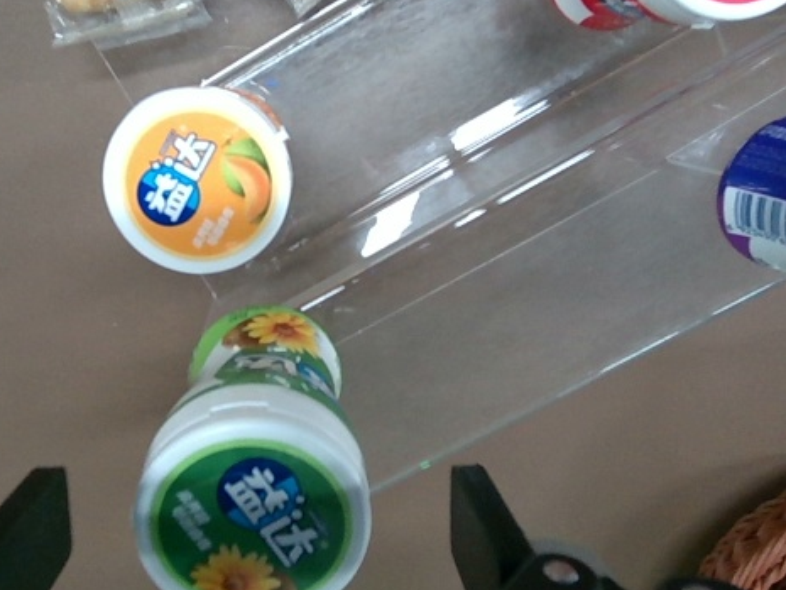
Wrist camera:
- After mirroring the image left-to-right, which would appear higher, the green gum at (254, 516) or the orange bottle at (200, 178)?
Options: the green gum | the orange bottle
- the orange bottle
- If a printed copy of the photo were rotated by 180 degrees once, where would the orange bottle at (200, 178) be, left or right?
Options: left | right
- right
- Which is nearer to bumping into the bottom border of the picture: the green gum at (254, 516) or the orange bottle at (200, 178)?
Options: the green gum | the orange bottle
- the green gum
